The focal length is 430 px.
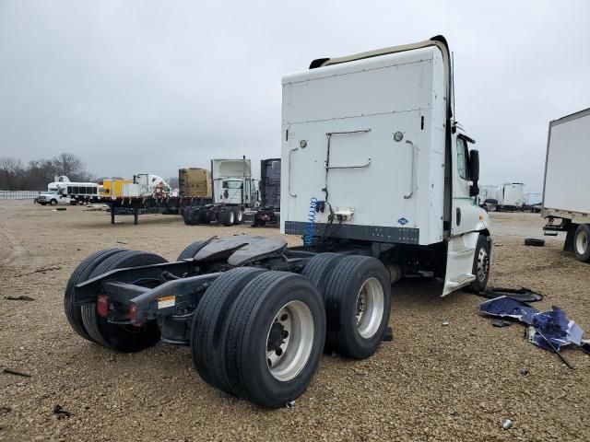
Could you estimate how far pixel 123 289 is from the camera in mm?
3510

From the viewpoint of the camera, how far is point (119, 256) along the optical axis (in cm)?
419

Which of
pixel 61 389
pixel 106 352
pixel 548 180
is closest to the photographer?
pixel 61 389

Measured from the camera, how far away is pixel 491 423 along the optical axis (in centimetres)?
303

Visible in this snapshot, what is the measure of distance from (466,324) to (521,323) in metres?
0.67

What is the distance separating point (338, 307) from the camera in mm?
3963

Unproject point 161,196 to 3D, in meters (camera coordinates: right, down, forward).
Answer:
(-7.13, -1.31, 23.12)

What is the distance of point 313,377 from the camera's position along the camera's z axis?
3.66 m

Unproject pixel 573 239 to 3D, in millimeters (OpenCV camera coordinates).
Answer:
(7638, 518, 11836)

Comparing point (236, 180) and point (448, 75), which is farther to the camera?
point (236, 180)

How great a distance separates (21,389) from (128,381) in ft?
2.65

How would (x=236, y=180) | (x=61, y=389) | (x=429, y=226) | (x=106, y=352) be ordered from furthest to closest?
(x=236, y=180)
(x=429, y=226)
(x=106, y=352)
(x=61, y=389)

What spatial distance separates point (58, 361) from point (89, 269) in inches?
35.1

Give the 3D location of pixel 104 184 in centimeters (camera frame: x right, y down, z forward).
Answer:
(-858, -164, 1947)

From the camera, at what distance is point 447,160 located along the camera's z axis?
226 inches

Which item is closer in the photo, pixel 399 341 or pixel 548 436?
pixel 548 436

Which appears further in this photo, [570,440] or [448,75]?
[448,75]

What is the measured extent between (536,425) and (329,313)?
70.2 inches

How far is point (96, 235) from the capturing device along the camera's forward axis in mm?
16312

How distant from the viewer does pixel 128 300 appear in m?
3.47

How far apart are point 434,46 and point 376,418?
4.15m

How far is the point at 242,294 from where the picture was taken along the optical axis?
3.08 m

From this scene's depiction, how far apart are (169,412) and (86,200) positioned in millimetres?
19537
